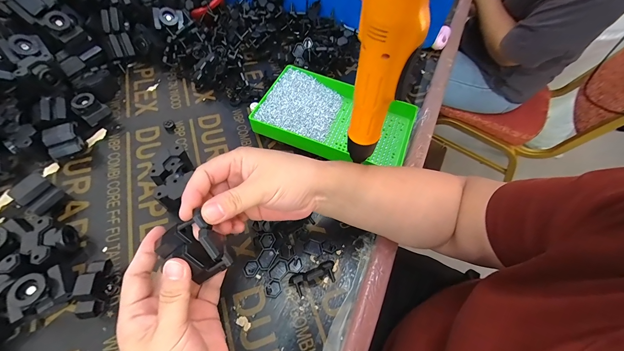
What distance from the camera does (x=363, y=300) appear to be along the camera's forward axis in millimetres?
323

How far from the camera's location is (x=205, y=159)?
1.398ft

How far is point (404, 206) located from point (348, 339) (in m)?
0.16

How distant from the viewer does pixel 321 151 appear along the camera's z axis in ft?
1.37

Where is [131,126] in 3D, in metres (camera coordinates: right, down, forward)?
(-0.300, -0.082, 0.451)

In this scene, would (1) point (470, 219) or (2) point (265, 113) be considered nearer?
(1) point (470, 219)

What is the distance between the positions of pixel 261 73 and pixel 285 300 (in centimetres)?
41.3

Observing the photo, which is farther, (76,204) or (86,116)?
(86,116)

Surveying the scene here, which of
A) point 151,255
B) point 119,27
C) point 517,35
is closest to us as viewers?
point 151,255

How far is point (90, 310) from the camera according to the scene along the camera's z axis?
286mm

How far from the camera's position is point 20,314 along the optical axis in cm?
27.8

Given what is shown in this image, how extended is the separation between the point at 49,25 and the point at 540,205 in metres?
0.70

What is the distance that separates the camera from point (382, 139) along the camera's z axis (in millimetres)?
456

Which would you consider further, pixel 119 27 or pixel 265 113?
pixel 119 27

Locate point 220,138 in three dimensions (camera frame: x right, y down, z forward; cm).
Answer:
(-15.0, -6.1, 44.7)

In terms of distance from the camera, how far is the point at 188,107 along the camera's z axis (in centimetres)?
48.1

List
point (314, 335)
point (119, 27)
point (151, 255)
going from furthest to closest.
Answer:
point (119, 27) → point (314, 335) → point (151, 255)

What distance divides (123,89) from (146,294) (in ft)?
1.37

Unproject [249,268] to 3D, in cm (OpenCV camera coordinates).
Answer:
(-7.9, 11.6, 34.0)

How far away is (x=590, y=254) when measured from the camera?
19.6 cm

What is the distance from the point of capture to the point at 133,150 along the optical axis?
16.78 inches

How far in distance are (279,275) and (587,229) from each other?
0.30 meters

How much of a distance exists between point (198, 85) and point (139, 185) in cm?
21.4
